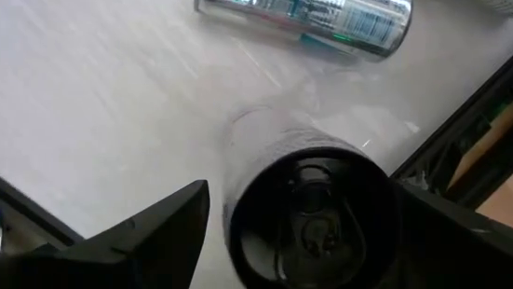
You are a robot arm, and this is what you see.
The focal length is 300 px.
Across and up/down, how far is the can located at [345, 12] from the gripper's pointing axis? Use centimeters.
Shift 3.3 centimeters to the right and 6.6 centimeters up.

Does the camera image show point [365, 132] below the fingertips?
No.

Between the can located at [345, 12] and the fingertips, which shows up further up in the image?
The can located at [345, 12] is further up in the image.

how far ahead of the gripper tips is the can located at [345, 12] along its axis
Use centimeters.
That'd be 10.4 centimeters.

